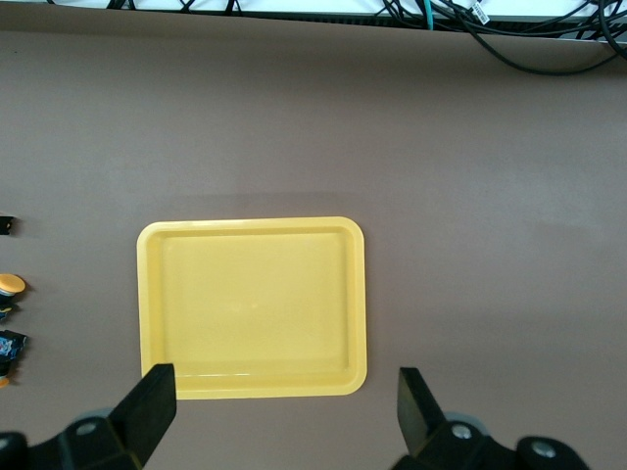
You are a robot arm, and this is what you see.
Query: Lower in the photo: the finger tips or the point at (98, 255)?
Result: the finger tips
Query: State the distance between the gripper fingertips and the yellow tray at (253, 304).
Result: 16.9 inches
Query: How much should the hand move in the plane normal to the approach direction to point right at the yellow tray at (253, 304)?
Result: left 3.2 inches / down 3.6 inches
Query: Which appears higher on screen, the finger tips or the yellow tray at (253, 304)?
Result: the yellow tray at (253, 304)
